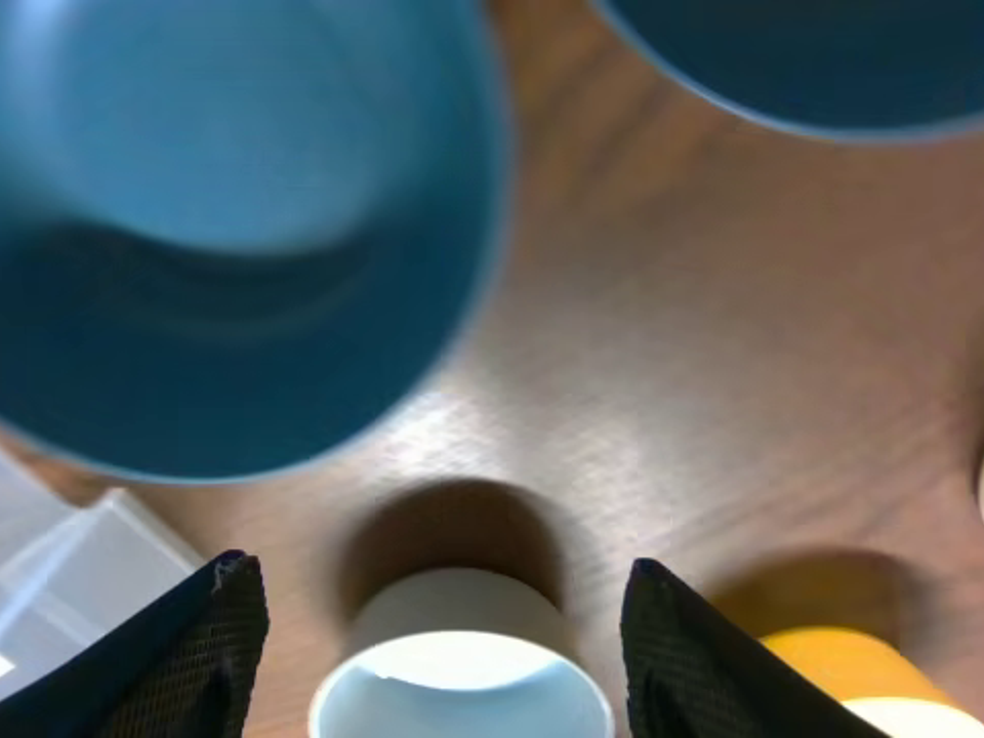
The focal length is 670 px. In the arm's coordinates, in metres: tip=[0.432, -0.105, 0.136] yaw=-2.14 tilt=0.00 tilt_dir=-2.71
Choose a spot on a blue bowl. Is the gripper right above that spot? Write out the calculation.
Blue bowl: at (862, 70)
Going straight down, the gripper lands at: (435, 356)
Gap right in the image ≈ 0.107 m
Gap up in the image ≈ 0.070 m
Image right, in the arm's axes = (cos(yaw), sin(yaw)) = (cos(-2.14), sin(-2.14)) = (-0.539, -0.842)
Image up, in the arm's axes = (-sin(yaw), cos(yaw)) = (0.842, -0.539)
Move = gap right × image right + gap up × image up = 0.107 × (-0.539, -0.842) + 0.070 × (0.842, -0.539) = (0.001, -0.128) m
New position = tip + move = (0.432, -0.105) + (0.001, -0.128) = (0.433, -0.233) m
Distance to move = √(0.001² + (-0.128)²) = 0.128 m
Lined up (within 0.02 m)? 0.128 ≥ 0.02, so no
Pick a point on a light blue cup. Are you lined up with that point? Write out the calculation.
Light blue cup: at (150, 201)
Going straight down, the gripper lands at: (435, 356)
Gap right in the image ≈ -0.093 m
Gap up in the image ≈ 0.029 m
Image right, in the arm's axes = (cos(yaw), sin(yaw)) = (cos(-2.14), sin(-2.14)) = (-0.539, -0.842)
Image up, in the arm's axes = (-sin(yaw), cos(yaw)) = (0.842, -0.539)
Move = gap right × image right + gap up × image up = -0.093 × (-0.539, -0.842) + 0.029 × (0.842, -0.539) = (0.075, 0.063) m
New position = tip + move = (0.432, -0.105) + (0.075, 0.063) = (0.507, -0.042) m
Distance to move = √(0.075² + 0.063²) = 0.098 m
Lined up (within 0.02 m)? 0.098 ≥ 0.02, so no
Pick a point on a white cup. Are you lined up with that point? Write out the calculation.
White cup: at (456, 669)
Going straight down, the gripper lands at: (435, 356)
Gap right in the image ≈ 0.011 m
Gap up in the image ≈ -0.192 m
Image right, in the arm's axes = (cos(yaw), sin(yaw)) = (cos(-2.14), sin(-2.14)) = (-0.539, -0.842)
Image up, in the arm's axes = (-sin(yaw), cos(yaw)) = (0.842, -0.539)
Move = gap right × image right + gap up × image up = 0.011 × (-0.539, -0.842) + (-0.192) × (0.842, -0.539) = (-0.168, 0.094) m
New position = tip + move = (0.432, -0.105) + (-0.168, 0.094) = (0.264, -0.011) m
Distance to move = √((-0.168)² + 0.094²) = 0.193 m
Lined up (within 0.02 m)? 0.193 ≥ 0.02, so no
